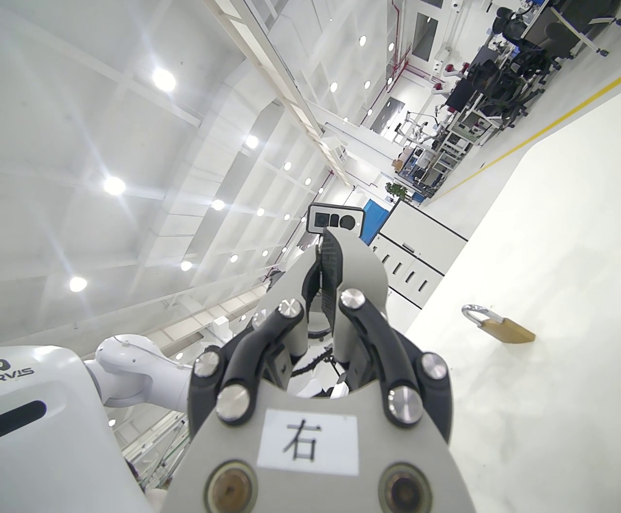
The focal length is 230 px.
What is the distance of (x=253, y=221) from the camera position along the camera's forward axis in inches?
234.78

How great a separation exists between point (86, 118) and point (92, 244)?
188.4 cm

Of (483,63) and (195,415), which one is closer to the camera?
(195,415)

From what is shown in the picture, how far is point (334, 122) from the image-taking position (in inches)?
207.79

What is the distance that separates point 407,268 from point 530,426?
1.930 meters

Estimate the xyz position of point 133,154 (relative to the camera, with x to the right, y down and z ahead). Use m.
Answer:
(-2.560, -1.252, 2.981)

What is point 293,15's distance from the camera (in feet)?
11.731

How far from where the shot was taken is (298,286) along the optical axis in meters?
0.108

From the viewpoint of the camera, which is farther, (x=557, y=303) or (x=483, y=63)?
(x=483, y=63)

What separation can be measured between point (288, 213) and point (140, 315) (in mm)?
4487

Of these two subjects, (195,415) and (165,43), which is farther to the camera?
(165,43)

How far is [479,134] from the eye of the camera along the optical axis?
15.784 feet

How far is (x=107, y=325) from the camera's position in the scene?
158.81 inches

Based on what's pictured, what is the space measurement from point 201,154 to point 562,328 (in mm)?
4176

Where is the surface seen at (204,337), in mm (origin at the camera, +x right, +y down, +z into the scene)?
(-2950, 2341, 5766)

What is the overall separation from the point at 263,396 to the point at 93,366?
2.084ft

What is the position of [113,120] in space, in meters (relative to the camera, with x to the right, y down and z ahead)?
(-2.505, -1.511, 2.554)

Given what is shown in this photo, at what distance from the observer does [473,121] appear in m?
4.888

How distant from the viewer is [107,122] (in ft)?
8.246

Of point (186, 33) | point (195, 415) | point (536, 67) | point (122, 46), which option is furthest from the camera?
point (536, 67)

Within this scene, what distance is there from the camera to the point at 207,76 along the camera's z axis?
333.1 centimetres

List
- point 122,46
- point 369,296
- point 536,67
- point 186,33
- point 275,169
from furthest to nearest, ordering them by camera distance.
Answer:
point 275,169 > point 536,67 > point 186,33 > point 122,46 > point 369,296

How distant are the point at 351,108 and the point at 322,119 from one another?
169.9 centimetres
